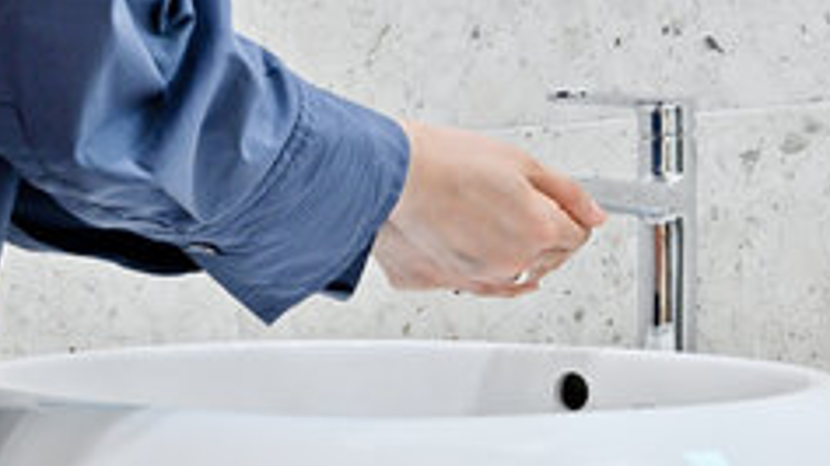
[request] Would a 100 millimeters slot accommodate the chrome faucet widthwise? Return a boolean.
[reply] True
